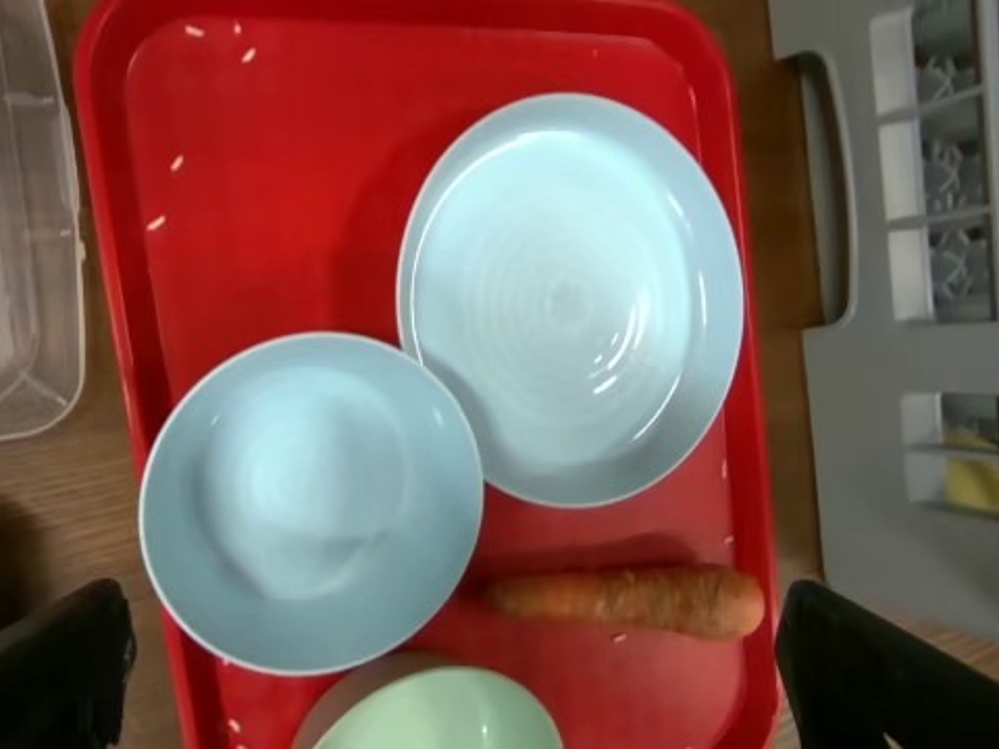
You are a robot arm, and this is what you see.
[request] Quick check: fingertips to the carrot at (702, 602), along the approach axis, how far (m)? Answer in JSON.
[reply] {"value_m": 0.170}
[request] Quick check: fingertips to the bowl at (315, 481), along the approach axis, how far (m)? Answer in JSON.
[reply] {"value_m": 0.159}
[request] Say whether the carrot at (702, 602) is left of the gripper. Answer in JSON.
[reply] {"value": false}
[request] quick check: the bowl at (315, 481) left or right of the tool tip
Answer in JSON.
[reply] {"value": "left"}
